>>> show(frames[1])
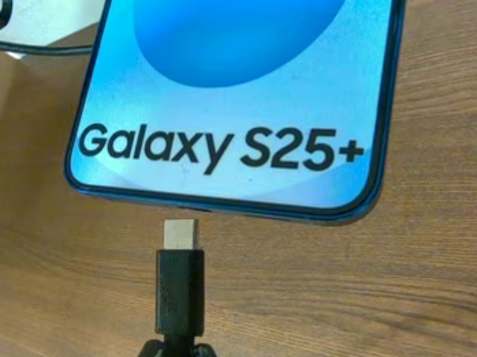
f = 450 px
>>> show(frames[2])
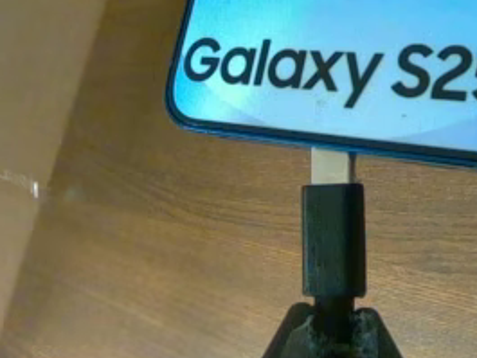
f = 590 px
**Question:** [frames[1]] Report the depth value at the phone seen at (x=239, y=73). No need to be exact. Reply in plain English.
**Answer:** The distance from the camera to the phone seen at (x=239, y=73) comes out to 4 in.

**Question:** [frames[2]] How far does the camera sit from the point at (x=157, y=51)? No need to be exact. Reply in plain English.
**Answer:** The distance between the lens and the point at (x=157, y=51) is 30 in.

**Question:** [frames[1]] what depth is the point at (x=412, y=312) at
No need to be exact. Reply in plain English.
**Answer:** By my estimate, the point at (x=412, y=312) is 12 in from the camera.

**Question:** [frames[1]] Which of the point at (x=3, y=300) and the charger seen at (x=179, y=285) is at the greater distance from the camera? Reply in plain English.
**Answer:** Seen from the camera, of the point at (x=3, y=300) and the charger seen at (x=179, y=285) the further one is the point at (x=3, y=300).

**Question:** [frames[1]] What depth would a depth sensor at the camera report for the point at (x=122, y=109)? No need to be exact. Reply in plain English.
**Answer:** By my estimate, the point at (x=122, y=109) is 4 in from the camera.

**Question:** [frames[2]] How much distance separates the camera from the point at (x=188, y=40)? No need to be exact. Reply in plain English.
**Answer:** From the lens, the point at (x=188, y=40) is about 5 in away.

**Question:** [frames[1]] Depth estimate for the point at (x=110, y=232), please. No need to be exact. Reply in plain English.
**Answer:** From where the picture was taken, the point at (x=110, y=232) is about 21 in away.

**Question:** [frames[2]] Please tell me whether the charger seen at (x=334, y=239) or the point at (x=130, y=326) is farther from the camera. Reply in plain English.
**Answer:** Of the charger seen at (x=334, y=239) and the point at (x=130, y=326), the one sitting further away is the point at (x=130, y=326).

